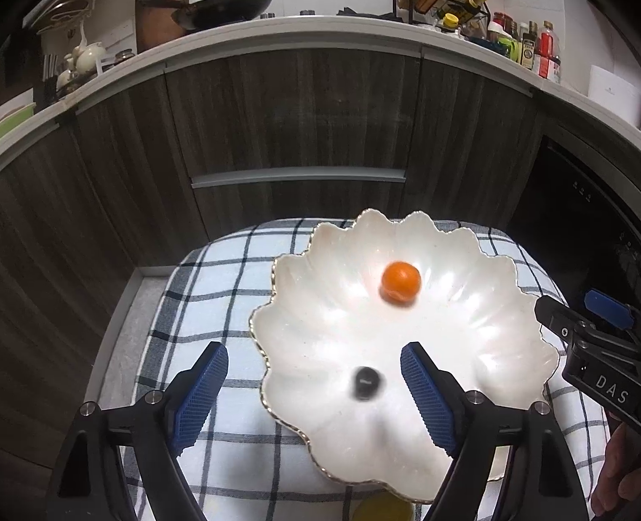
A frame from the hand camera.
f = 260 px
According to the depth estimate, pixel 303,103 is 51 centimetres from the camera.
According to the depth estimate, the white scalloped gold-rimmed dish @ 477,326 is 25 centimetres from the camera.
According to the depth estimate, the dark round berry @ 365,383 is 21 centimetres from the camera.
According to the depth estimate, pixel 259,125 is 54 centimetres from the camera.
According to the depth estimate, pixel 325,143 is 59 centimetres from the camera.
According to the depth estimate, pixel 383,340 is 24 centimetres from the camera.
